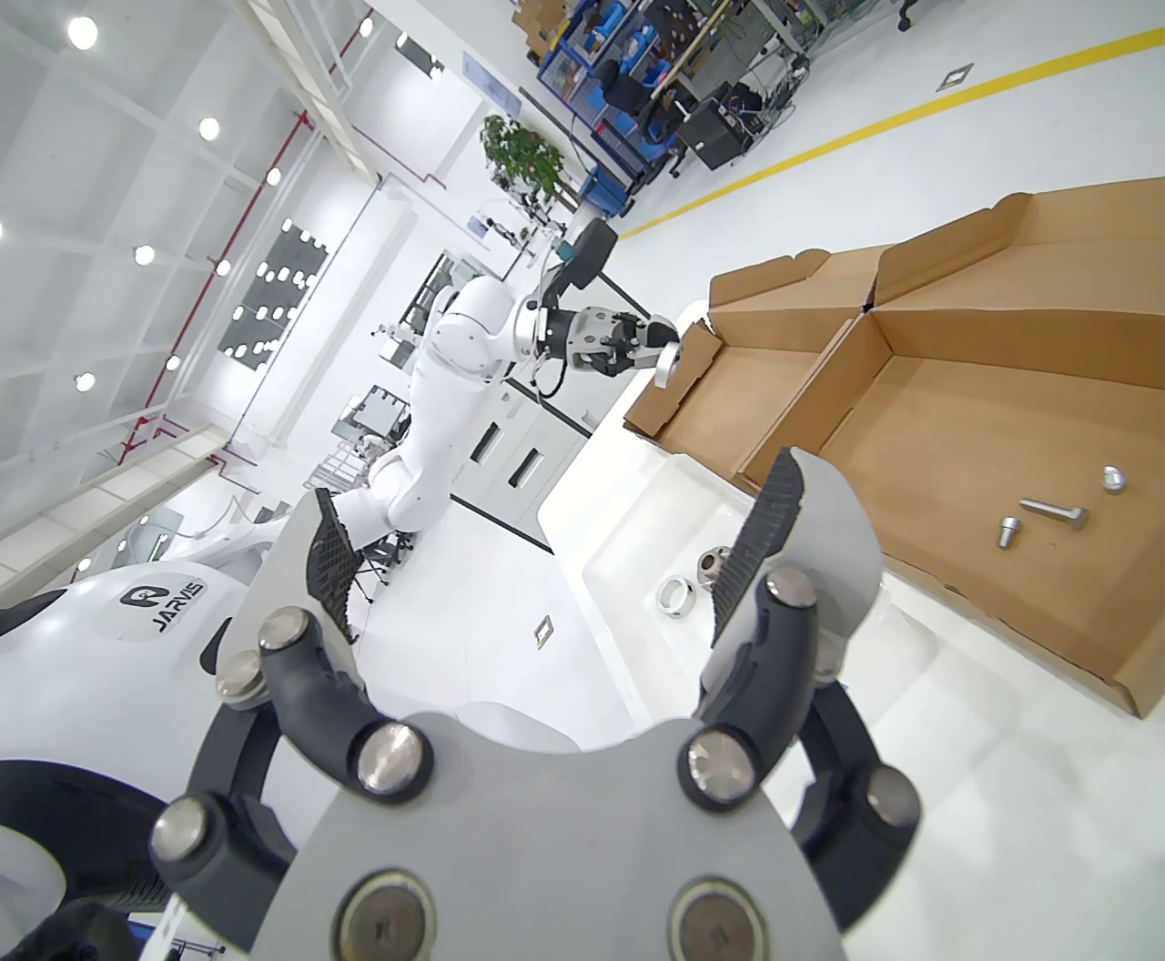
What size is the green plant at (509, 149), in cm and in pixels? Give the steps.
Real span: about 101.6 cm
Edge pixels: (480, 133), (559, 177)
Apparent span = sqrt((559 - 480)^2 + (177 - 133)^2) = 90 px
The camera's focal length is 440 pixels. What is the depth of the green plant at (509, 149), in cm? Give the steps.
Distance = focal length * real span / apparent span = 440 * 101.6 / 90 = 496.7 cm
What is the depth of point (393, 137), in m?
5.001
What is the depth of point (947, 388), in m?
0.388
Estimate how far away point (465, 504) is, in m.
1.244
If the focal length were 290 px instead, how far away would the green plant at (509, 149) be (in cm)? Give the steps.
Distance = focal length * real span / apparent span = 290 * 101.6 / 90 = 327.4 cm
